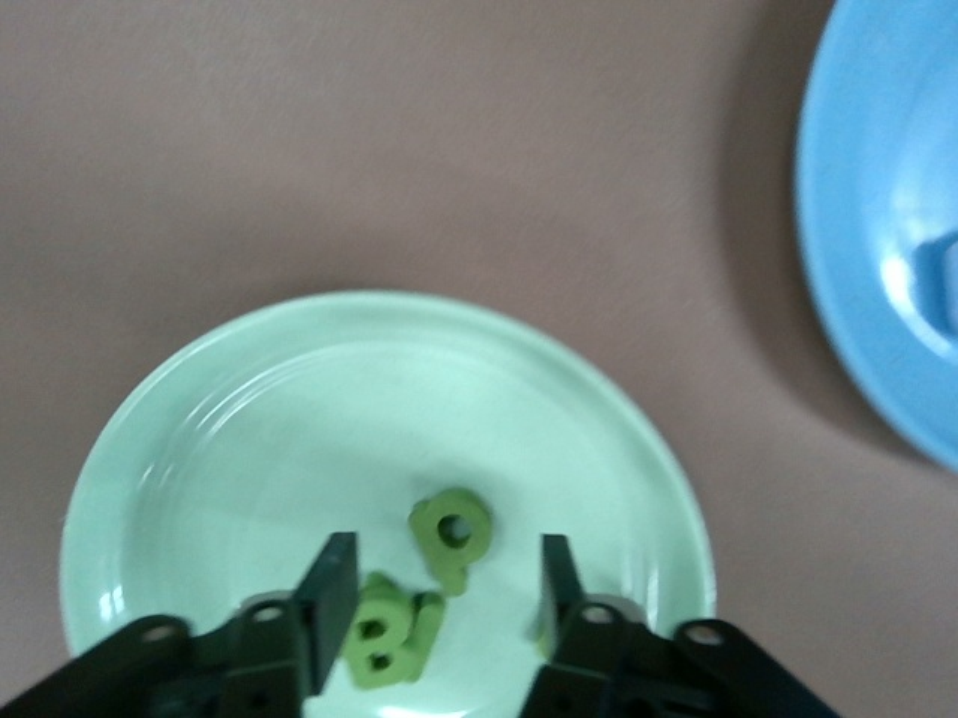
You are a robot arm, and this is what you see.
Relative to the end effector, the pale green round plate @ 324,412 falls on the left.
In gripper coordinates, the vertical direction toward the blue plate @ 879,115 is up.
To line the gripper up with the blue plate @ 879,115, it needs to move 0.121m right.
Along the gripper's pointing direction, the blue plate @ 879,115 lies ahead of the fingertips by 0.008m.
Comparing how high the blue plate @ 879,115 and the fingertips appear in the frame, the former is higher.
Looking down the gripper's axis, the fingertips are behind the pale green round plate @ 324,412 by 0.025m.
